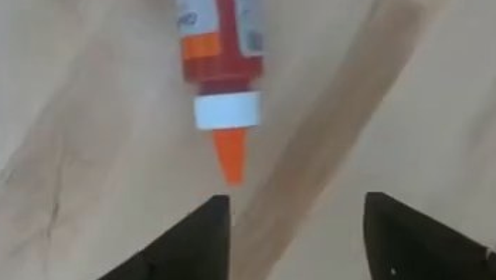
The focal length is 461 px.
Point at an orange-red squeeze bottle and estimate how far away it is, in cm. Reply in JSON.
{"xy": [217, 3], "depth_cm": 17.9}
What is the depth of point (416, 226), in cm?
8.6
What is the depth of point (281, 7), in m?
0.218
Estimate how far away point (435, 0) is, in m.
0.226
